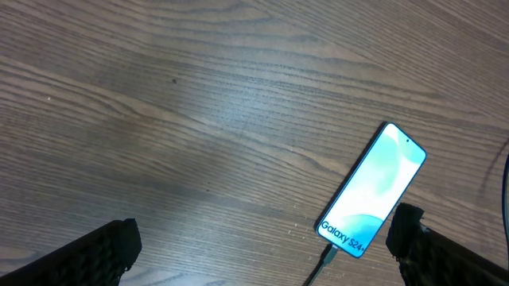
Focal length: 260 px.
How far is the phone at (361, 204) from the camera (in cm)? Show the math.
True span ≈ 15.4 cm
Edges: (335, 244), (407, 136)
Span in the image = √((407 − 335)² + (244 − 136)²) = 130 px
Depth = focal length × true span ÷ span in the image = 260 × 15.4 ÷ 130 = 30.8 cm
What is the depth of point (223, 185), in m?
0.269
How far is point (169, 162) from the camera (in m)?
0.253
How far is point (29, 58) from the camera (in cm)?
21.6
